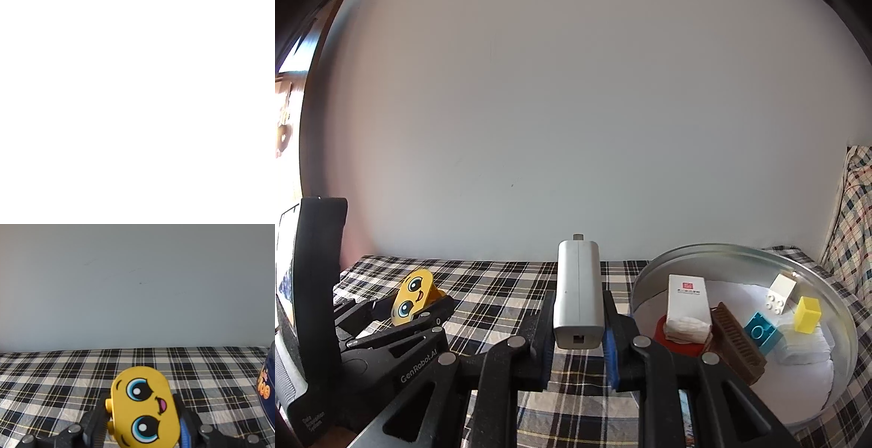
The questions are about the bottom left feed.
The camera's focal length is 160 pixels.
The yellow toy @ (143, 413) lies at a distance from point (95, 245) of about 32.1 cm.
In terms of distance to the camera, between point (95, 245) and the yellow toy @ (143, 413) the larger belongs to point (95, 245).
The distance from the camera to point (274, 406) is 14.2 cm.
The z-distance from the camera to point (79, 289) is 32.2 cm.
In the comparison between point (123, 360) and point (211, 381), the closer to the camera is point (211, 381).
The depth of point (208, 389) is 22.2 cm.
